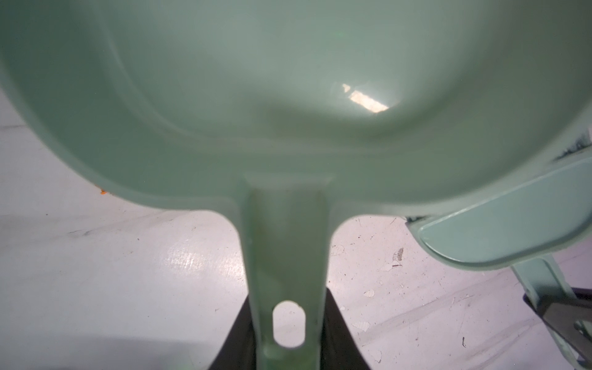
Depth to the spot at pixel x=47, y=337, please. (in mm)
Around 204mm
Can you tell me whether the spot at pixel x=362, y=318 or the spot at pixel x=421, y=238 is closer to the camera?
The spot at pixel x=421, y=238
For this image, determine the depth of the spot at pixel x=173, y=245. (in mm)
Around 226mm
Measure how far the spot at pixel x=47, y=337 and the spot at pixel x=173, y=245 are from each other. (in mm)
Around 138mm
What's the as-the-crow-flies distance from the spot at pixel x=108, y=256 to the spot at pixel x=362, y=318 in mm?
Around 323mm
